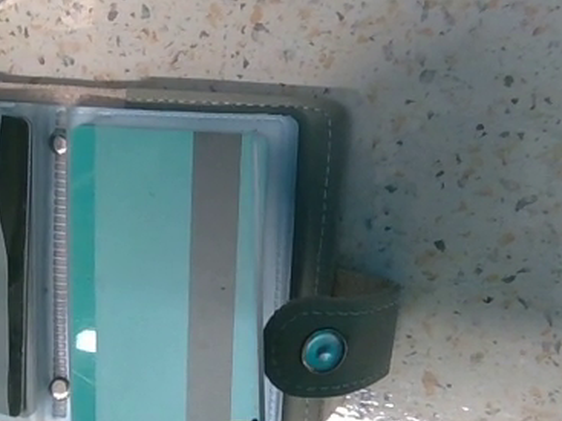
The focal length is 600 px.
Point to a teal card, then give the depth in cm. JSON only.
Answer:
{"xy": [158, 277], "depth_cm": 15.3}

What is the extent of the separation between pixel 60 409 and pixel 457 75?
138 millimetres

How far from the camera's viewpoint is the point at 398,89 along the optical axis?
0.14 meters

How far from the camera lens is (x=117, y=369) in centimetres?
15.9

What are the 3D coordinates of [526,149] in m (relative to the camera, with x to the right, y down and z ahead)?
(0.055, -0.014, 0.138)

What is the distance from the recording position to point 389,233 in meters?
0.15

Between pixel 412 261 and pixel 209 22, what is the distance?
0.08 metres

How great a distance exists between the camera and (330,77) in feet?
0.49

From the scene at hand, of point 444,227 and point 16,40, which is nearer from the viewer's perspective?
point 444,227

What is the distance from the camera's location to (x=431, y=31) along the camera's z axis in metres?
0.14

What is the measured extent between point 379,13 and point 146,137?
0.209 feet

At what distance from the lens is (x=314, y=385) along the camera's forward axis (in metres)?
0.12

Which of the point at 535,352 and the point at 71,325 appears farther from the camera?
the point at 71,325

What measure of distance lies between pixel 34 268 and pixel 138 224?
3.5cm

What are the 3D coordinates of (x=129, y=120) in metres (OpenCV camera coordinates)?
(-0.039, -0.023, 0.153)

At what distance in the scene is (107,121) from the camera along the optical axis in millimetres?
155

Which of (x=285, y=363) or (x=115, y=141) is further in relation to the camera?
(x=115, y=141)

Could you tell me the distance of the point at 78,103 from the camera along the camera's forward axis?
16.7 centimetres
